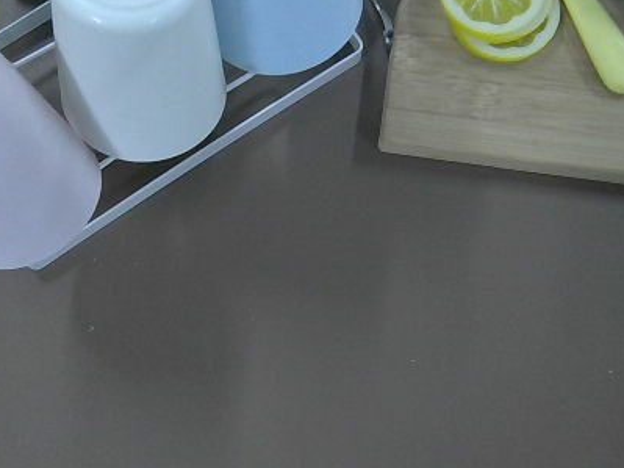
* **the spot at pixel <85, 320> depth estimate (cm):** 39.6
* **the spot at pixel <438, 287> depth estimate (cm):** 40.2
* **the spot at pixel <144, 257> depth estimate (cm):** 40.4
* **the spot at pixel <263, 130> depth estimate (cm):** 42.1
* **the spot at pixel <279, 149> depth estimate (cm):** 41.9
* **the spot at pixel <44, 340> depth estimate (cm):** 39.3
